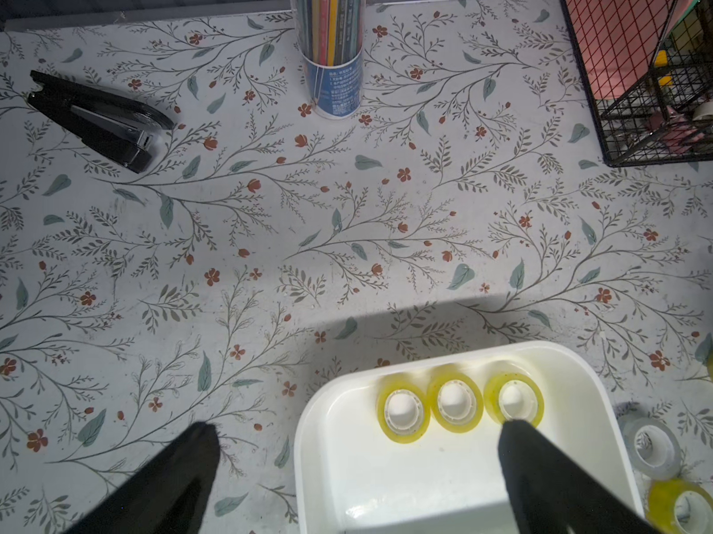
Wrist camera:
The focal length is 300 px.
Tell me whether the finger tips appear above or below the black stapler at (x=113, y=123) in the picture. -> below
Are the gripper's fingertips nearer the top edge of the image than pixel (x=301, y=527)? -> yes
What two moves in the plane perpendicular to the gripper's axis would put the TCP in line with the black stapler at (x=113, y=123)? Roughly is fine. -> left 0.27 m; up 0.07 m
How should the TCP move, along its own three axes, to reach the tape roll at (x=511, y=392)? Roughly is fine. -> right 0.15 m; down 0.15 m; forward 0.15 m
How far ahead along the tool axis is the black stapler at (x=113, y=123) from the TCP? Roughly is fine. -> about 0.30 m
